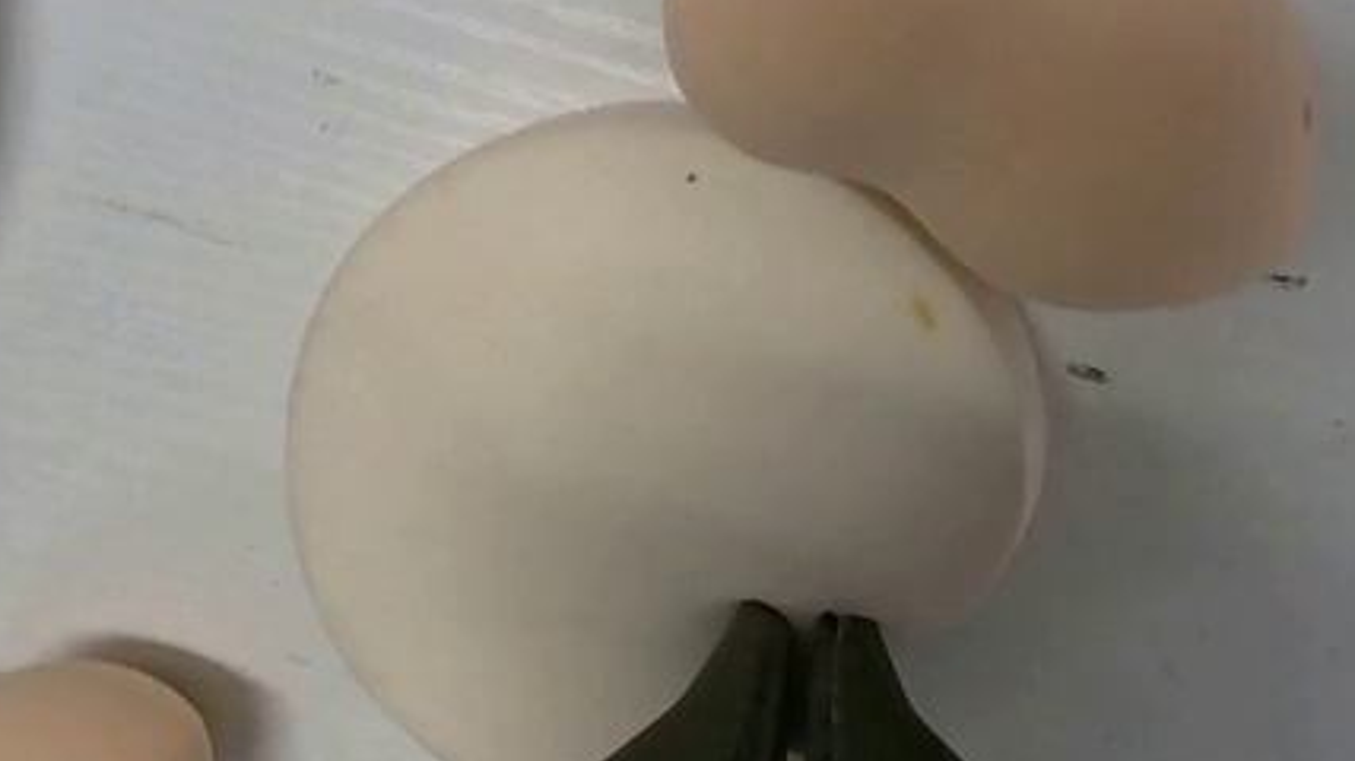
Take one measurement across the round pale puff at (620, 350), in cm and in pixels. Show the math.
Actual size ~ 5.3 cm
Edges: (527, 135), (732, 606)
Apparent size = sqrt((732 - 527)**2 + (606 - 135)**2) = 514 px
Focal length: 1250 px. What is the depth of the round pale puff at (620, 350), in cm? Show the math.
Distance from the camera = focal length * actual size / apparent size = 1250 * 5.3 / 514 = 12.9 cm
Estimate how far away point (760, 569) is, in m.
0.135
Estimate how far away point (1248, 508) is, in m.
0.137
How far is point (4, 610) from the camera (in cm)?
16.8
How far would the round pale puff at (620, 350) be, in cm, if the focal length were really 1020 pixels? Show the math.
Distance from the camera = focal length * actual size / apparent size = 1020 * 5.3 / 514 = 10.5 cm
